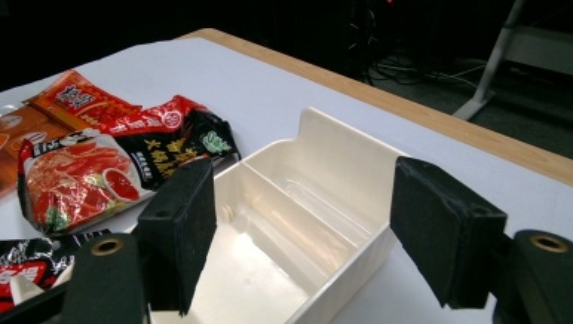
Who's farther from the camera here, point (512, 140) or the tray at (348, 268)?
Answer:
point (512, 140)
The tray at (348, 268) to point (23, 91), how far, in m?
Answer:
0.585 m
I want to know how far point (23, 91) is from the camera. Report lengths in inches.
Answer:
19.6 in
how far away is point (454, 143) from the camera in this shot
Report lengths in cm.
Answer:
38.4 cm
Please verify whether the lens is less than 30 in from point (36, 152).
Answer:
yes
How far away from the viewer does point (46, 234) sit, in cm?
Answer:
26.8 cm
